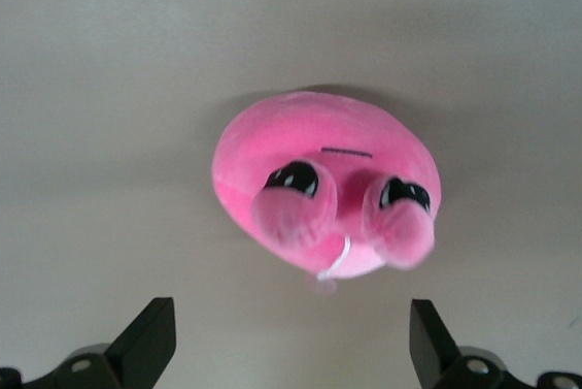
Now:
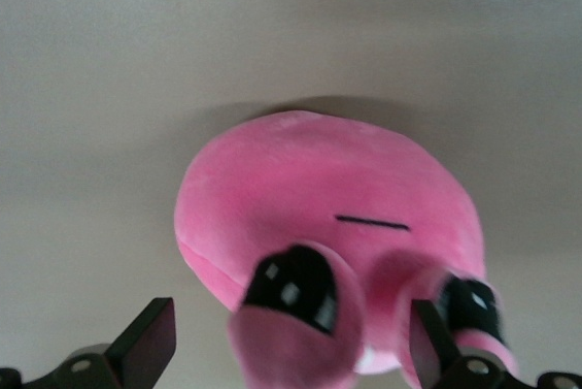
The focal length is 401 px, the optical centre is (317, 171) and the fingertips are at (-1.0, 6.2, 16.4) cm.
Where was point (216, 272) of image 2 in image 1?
[242, 198]
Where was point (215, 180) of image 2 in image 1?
[241, 134]
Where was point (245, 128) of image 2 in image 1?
[262, 102]
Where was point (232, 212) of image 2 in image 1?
[253, 152]
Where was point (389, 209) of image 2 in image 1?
[359, 144]
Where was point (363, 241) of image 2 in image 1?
[340, 163]
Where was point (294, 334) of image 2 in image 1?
[290, 197]
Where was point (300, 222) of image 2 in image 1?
[298, 152]
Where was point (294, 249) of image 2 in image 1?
[292, 162]
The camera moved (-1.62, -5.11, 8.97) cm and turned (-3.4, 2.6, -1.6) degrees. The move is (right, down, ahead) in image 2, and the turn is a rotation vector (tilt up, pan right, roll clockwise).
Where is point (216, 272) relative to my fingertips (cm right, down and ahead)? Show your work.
Match in image 1: (242, 198)
Lens distortion: small
Without the rotation = (242, 198) rotated by (3.4, -2.6, 1.6) degrees = (223, 172)
Parallax in y = 172 - 272 = -100 px
Pixels from centre = 172 - 171 = 1 px
Depth = (focal length * move down - pixels from centre * move ahead) / parallax = (401 * (-5.11) - 1 * 8.97) / (-100) = (-2049.11 - 8.97) / (-100) = -2058.08 / (-100) = 20.6 cm
Right of the camera = (x - centre x) * depth / focal length = (216 - 317) * 20.6 / 401 = -5.2 cm
Down from the camera = (y - centre y) * depth / focal length = (272 - 171) * 20.6 / 401 = 5.2 cm
Offset = (right, down, depth) - fingertips = (-5.2, 5.2, 20.6) - (-1.0, 6.2, 16.4) = (-4.2, -1.0, 4.2) cm
Would the fingertips close on that exact spot? no
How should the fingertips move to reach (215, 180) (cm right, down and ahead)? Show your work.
Match in image 1: (241, 134)
Lens distortion: small
Without the rotation = (241, 134) rotated by (3.4, -2.6, 1.6) degrees = (223, 107)
Parallax in y = 107 - 180 = -73 px
Pixels from centre = 107 - 171 = -64 px
Depth = (focal length * move down - pixels from centre * move ahead) / parallax = (401 * (-5.11) - (-64) * 8.97) / (-73) = (-2049.11 - (-574.08)) / (-73) = -1475.03 / (-73) = 20.2 cm
Right of the camera = (x - centre x) * depth / focal length = (215 - 317) * 20.2 / 401 = -5.1 cm
Down from the camera = (y - centre y) * depth / focal length = (180 - 171) * 20.2 / 401 = 0.5 cm
Offset = (right, down, depth) - fingertips = (-5.1, 0.5, 20.2) - (-1.0, 6.2, 16.4) = (-4.1, -5.7, 3.8) cm
Would the fingertips close on that exact spot? no
